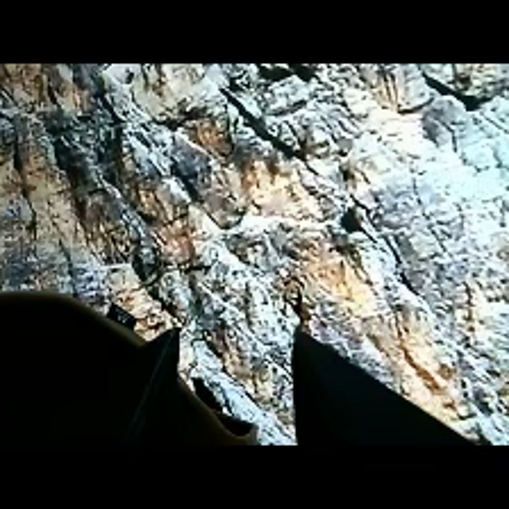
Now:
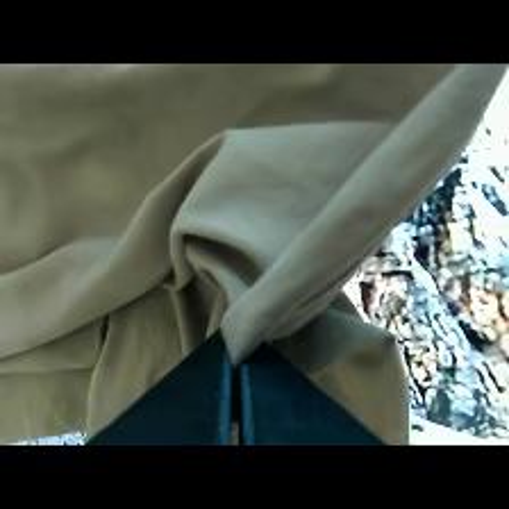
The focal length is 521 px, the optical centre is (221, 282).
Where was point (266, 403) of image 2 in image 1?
on the gripper
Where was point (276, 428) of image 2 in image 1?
on the gripper
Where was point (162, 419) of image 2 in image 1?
on the gripper
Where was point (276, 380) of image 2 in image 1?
on the gripper
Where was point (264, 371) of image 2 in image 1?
on the gripper
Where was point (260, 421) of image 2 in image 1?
on the gripper
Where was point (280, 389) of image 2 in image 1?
on the gripper
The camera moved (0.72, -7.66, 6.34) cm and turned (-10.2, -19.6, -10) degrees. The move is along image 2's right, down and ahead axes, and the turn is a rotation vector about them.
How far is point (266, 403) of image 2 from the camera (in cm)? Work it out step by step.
In image 1: it moves with the camera, so can't triangulate
Estimated depth ≈ 11.4 cm
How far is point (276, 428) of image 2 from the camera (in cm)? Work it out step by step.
In image 1: it moves with the camera, so can't triangulate
Estimated depth ≈ 10.3 cm
